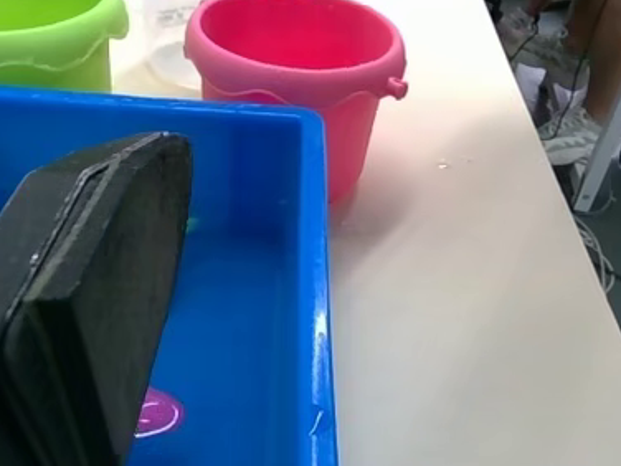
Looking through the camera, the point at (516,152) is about 17.3 inches away.
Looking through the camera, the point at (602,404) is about 10.9 inches away.
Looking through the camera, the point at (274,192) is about 12.7 inches away.
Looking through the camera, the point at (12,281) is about 2.4 inches away.
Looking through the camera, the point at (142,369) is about 3.1 inches away.
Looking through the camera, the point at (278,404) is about 9.9 inches away.
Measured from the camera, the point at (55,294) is 2.3 inches away.
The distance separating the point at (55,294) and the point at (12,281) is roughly 0.2 inches.
